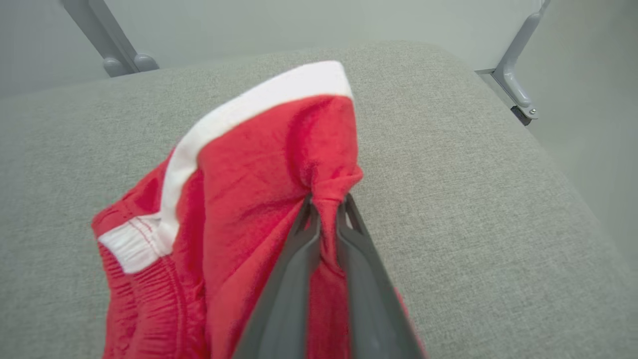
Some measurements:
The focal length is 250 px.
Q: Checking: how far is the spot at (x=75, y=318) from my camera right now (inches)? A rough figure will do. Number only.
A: 5
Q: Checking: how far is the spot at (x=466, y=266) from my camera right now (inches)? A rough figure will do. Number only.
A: 6
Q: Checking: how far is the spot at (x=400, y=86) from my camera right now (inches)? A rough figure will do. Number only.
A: 10
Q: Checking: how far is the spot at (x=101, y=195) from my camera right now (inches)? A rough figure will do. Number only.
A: 7
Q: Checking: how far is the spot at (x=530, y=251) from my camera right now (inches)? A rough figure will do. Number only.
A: 6
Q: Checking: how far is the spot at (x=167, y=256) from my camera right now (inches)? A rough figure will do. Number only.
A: 5
